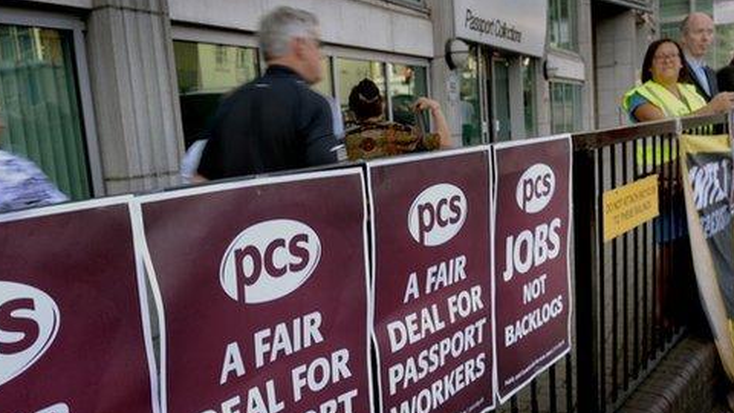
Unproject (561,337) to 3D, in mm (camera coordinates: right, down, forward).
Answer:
(755, 506, 2438)

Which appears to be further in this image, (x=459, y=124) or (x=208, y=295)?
(x=459, y=124)

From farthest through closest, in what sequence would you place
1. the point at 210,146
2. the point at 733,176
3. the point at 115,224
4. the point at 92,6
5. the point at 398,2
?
the point at 398,2, the point at 92,6, the point at 733,176, the point at 210,146, the point at 115,224

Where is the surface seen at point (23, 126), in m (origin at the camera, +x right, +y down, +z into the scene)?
(-2.50, -0.58, 4.71)

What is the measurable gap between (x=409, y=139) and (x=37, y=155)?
110 inches

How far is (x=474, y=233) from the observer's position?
1.91m

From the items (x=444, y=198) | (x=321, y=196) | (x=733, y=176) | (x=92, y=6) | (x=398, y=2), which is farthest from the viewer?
(x=398, y=2)

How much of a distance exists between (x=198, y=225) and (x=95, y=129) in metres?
4.41

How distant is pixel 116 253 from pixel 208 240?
0.58 ft

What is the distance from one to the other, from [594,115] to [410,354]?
23.7 meters

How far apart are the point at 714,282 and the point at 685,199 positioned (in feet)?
1.68

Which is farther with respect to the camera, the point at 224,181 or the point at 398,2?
the point at 398,2

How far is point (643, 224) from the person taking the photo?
3119 mm

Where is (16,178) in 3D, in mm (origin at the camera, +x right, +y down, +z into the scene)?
(-1573, -126, 2894)

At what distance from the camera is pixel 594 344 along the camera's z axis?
2518 millimetres

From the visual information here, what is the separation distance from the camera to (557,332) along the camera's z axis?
2.40 meters

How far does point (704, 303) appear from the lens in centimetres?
333

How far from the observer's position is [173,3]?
5574mm

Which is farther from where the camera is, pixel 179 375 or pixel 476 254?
pixel 476 254

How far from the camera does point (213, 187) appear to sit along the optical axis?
1.21 metres

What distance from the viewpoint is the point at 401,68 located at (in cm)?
987

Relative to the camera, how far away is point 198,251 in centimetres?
119

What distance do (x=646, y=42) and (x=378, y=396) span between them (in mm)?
29621
